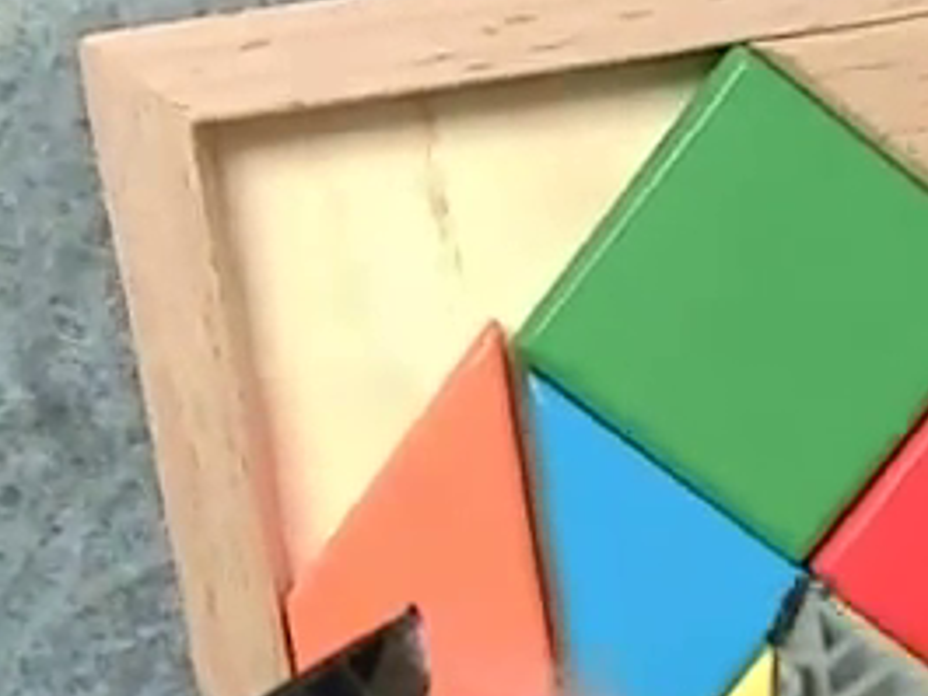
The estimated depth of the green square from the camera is 148 mm.
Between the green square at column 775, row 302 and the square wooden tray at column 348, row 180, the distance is 43 mm.
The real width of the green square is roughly 35 mm.
